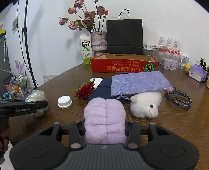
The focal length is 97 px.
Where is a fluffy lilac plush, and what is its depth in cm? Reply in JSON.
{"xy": [104, 119], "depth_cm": 9.8}
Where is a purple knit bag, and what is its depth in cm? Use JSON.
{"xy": [139, 81], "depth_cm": 22.0}
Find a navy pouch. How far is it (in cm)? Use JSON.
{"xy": [102, 90], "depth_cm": 24.2}
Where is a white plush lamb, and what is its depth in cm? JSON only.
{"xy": [146, 105], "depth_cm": 17.2}
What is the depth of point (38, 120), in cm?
19.7
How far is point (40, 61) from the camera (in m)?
1.042
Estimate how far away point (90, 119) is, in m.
0.097
